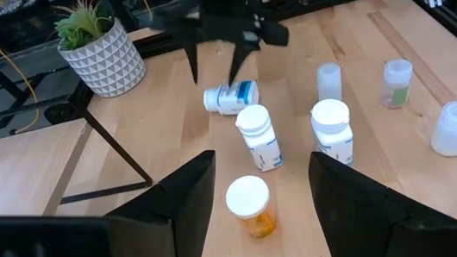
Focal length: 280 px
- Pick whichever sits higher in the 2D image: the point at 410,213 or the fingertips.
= the fingertips
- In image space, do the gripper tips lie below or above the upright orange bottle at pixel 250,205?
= above
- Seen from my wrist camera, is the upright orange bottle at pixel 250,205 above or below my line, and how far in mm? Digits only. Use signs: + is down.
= 123
